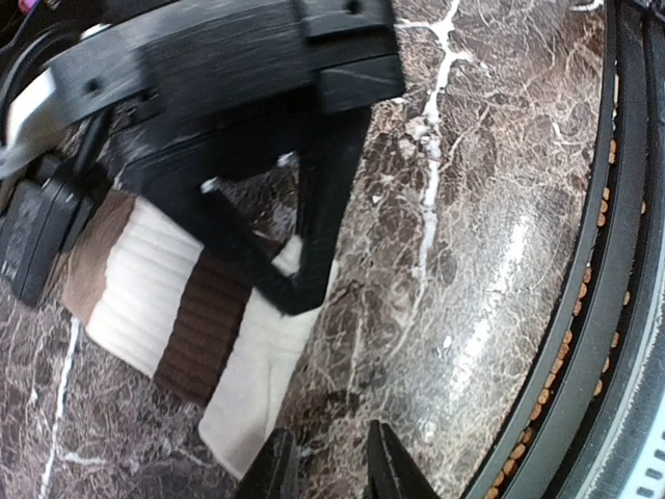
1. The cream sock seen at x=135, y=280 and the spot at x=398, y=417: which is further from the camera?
cream sock seen at x=135, y=280
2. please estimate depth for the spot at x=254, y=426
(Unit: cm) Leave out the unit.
12.8
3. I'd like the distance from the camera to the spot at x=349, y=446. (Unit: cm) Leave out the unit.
13.5
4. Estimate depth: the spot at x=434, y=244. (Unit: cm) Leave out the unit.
15.3
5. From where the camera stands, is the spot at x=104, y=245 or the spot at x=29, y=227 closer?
spot at x=29, y=227
